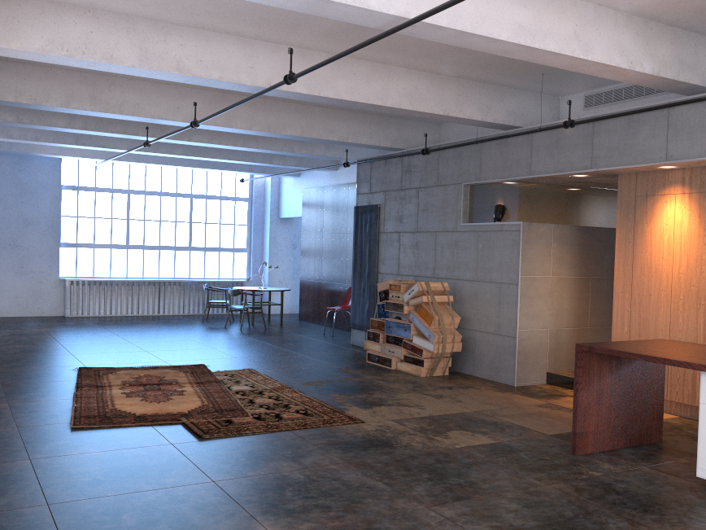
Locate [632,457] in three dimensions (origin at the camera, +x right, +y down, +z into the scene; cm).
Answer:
(241, 165, 614)

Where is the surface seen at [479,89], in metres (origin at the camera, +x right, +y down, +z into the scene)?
(1.66, -2.30, 9.46)

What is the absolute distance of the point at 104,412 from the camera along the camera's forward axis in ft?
23.5

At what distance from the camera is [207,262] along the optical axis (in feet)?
60.3

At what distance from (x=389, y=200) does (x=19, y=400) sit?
21.5ft

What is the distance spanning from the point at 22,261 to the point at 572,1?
13.8 m

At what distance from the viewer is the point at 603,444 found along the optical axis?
631 centimetres

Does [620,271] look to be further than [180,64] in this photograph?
Yes

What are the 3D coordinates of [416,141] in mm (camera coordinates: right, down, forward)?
(1099, -2129, 12404)

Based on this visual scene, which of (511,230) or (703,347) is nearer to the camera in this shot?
(703,347)

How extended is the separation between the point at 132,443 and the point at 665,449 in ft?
15.4

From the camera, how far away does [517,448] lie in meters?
6.30

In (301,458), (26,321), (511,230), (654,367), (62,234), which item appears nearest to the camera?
(301,458)

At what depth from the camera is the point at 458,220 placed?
34.3ft

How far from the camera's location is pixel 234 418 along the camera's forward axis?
7055mm

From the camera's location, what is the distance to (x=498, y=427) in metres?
7.07

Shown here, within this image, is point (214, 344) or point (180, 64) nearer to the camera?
point (180, 64)

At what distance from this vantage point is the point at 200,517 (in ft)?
14.8

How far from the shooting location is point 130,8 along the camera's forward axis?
7.03 m

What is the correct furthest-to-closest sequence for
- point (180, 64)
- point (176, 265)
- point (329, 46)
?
point (176, 265), point (329, 46), point (180, 64)

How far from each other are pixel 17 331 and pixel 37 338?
1.11 metres

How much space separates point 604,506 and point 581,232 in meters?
5.56

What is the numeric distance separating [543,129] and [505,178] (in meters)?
0.95
